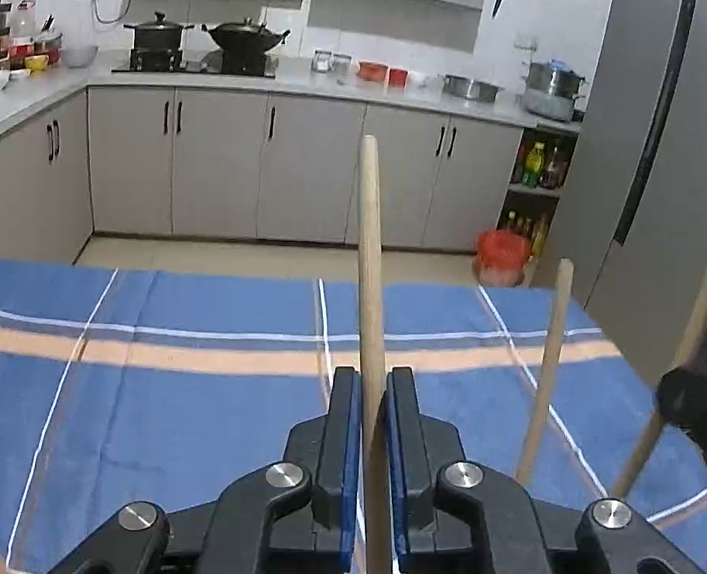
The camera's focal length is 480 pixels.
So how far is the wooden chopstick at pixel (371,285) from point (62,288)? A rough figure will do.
16 inches
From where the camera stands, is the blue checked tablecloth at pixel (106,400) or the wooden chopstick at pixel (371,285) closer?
The wooden chopstick
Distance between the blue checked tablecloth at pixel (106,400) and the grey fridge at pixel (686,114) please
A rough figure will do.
63 inches
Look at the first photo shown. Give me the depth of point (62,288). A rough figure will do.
16 inches
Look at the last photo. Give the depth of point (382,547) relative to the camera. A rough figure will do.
4 inches
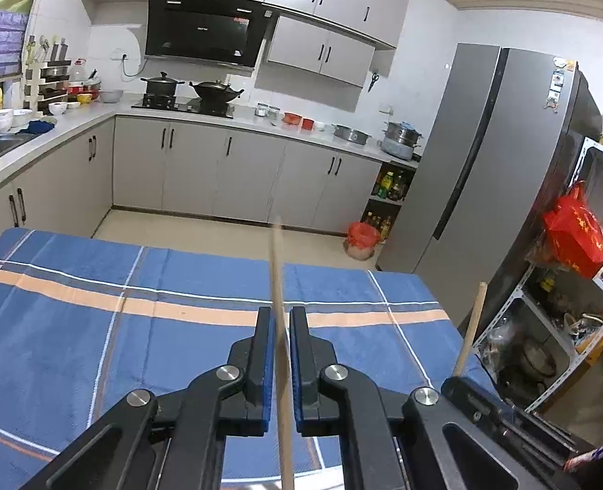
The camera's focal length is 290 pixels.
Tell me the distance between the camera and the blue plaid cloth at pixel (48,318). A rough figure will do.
9 inches
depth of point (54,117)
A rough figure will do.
40 inches
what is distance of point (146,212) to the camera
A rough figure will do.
75 inches
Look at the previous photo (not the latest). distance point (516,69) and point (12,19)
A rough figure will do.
104 inches
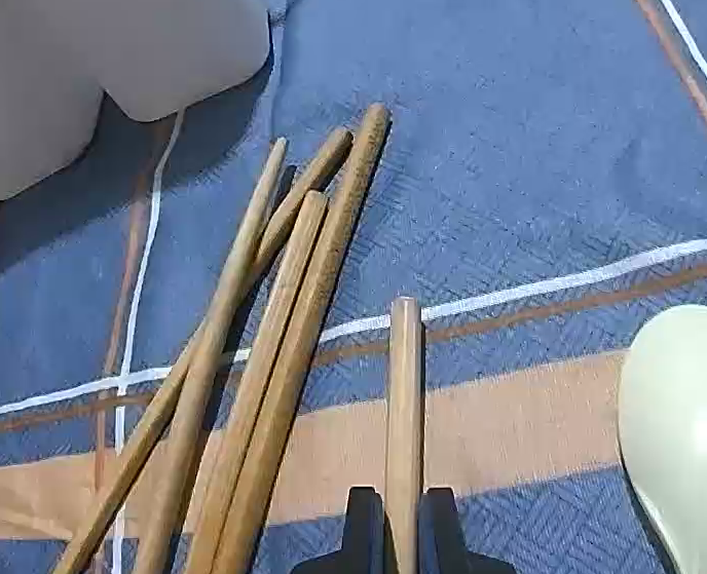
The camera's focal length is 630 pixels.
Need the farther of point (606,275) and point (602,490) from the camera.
Point (606,275)
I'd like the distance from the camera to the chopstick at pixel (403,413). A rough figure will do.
5 inches
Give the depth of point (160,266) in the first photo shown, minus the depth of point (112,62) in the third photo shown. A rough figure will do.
66 inches
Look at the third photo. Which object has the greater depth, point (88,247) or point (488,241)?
Point (88,247)
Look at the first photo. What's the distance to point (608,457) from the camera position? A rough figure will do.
13 inches
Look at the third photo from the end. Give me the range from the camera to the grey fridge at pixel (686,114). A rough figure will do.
45 inches
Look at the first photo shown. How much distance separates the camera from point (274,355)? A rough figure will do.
15 inches
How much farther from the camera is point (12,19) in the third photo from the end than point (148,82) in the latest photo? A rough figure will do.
48 inches
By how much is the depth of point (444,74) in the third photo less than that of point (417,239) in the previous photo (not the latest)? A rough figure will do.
61 inches
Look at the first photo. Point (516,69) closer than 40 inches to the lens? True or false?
False
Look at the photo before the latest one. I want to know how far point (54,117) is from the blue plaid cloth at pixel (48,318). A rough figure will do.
60 inches
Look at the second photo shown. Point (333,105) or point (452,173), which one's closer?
Point (452,173)
